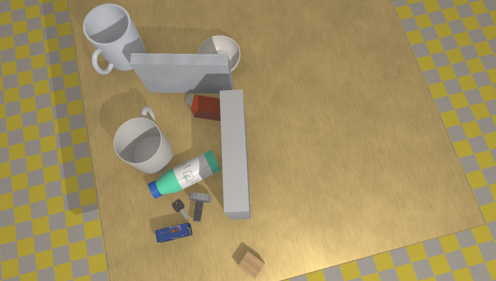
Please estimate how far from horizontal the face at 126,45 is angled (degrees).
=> 89°
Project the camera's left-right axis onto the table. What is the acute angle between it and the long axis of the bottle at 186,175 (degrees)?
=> 26°
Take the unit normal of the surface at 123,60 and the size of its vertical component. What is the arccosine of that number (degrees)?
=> 88°
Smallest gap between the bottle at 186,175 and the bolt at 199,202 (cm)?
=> 1.2 centimetres
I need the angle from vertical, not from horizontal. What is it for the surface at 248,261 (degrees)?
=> 90°
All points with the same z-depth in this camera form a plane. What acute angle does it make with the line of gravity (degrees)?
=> 74°
